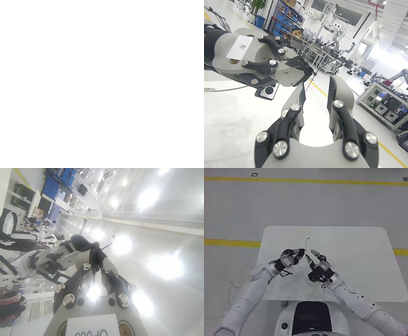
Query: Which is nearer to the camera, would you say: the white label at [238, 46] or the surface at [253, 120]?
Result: The white label at [238, 46]
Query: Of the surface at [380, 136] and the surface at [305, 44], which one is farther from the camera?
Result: The surface at [305, 44]
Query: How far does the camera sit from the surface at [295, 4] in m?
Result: Approximately 4.10m
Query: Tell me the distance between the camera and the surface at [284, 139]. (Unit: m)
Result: Approximately 0.06m
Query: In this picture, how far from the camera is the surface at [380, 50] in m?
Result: Approximately 5.22m
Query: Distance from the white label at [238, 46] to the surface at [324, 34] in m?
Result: Approximately 5.43m
